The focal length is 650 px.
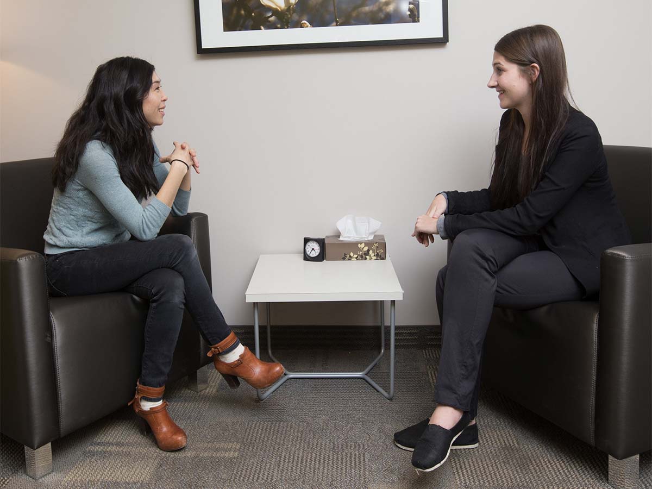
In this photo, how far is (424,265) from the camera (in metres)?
2.56

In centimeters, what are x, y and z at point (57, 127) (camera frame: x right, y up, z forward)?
(-106, 46, 256)

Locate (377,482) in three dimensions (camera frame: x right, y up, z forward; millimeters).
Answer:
(132, -608, 1650)

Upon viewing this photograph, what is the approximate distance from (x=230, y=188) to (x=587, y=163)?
136 centimetres

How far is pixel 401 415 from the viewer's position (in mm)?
2023

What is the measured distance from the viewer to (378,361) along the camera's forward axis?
2.48 m

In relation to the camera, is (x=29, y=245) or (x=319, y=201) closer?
(x=29, y=245)

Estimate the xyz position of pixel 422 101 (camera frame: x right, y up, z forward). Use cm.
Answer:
(36, 54, 243)

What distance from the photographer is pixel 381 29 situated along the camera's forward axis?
2357 millimetres

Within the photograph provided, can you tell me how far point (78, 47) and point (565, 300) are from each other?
198 centimetres

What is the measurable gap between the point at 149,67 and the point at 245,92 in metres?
0.57

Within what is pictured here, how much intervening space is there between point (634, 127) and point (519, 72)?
0.87m

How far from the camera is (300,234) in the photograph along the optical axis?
8.40ft

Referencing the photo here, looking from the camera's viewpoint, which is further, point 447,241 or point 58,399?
point 447,241

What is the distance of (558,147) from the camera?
171 centimetres

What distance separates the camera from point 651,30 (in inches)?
91.9

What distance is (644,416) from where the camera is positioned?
5.08 ft

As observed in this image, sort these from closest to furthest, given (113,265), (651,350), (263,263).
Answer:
(651,350), (113,265), (263,263)

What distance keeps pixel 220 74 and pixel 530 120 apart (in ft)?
3.91

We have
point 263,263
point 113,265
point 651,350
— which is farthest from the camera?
point 263,263

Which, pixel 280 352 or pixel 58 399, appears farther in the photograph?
pixel 280 352

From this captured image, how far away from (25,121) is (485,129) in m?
1.80

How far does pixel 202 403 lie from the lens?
7.04 feet
